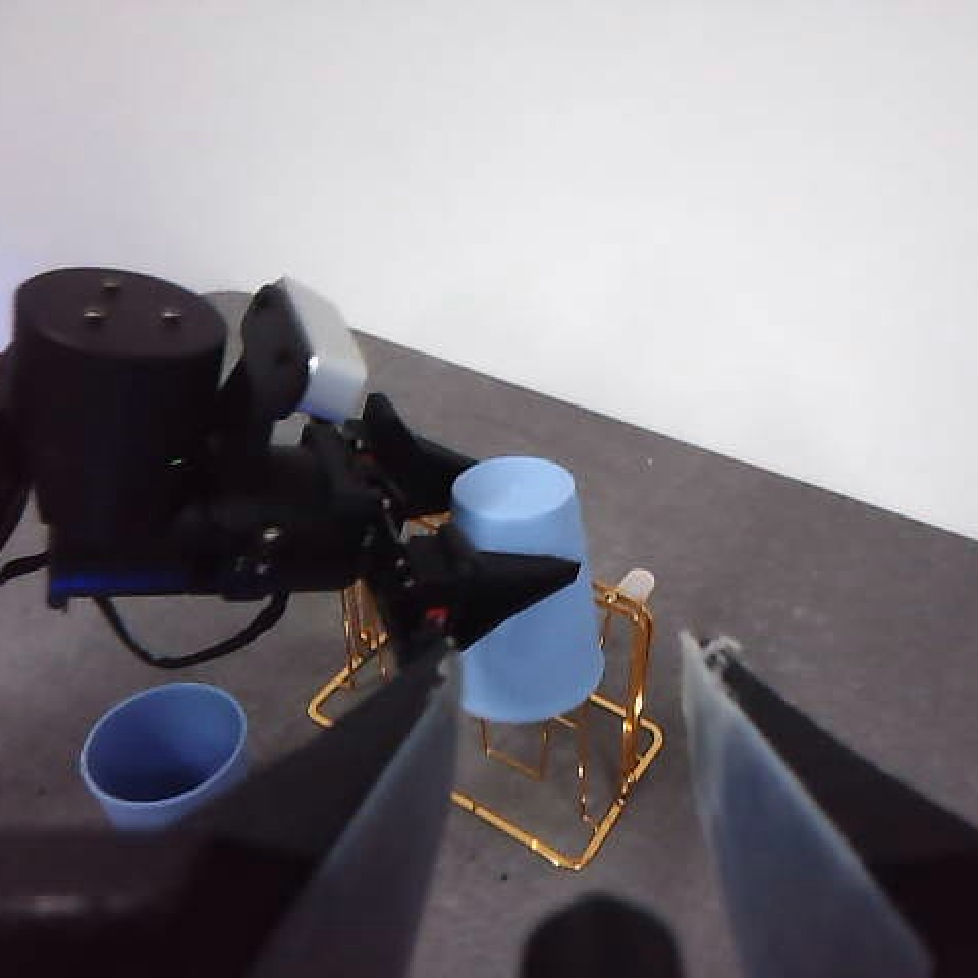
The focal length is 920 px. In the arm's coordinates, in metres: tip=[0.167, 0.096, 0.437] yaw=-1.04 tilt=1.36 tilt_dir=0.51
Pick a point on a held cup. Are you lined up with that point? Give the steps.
Held cup: at (532, 663)
Going straight down, the gripper lands: below the image
Offset right in the image ~ -0.001 m
Offset up in the image ~ 0.214 m
Image right, in the arm's axes = (cos(yaw), sin(yaw)) = (cos(-1.04), sin(-1.04)) = (0.506, -0.862)
Image up, in the arm's axes = (-sin(yaw), cos(yaw)) = (0.862, 0.506)
Move = offset right * image right + offset up * image up = -0.001 * (0.506, -0.862) + 0.214 * (0.862, 0.506) = (0.184, 0.109) m
Target = tip + move = (0.167, 0.096) + (0.184, 0.109) = (0.351, 0.205) m
Distance to move = sqrt(0.184**2 + 0.109**2) = 0.214 m
Lined up (within 0.02 m)? 0.214 >= 0.02, so no
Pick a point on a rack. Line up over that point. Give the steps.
Rack: at (638, 679)
Going straight down, the gripper lands: below the image
Offset right in the image ~ 0.066 m
Offset up in the image ~ 0.298 m
Image right, in the arm's axes = (cos(yaw), sin(yaw)) = (cos(-1.04), sin(-1.04)) = (0.506, -0.862)
Image up, in the arm's axes = (-sin(yaw), cos(yaw)) = (0.862, 0.506)
Move = offset right * image right + offset up * image up = 0.066 * (0.506, -0.862) + 0.298 * (0.862, 0.506) = (0.290, 0.094) m
Target = tip + move = (0.167, 0.096) + (0.290, 0.094) = (0.457, 0.190) m
Distance to move = sqrt(0.290**2 + 0.094**2) = 0.305 m
Lined up before the move (within 0.02 m)? 0.305 >= 0.02, so no
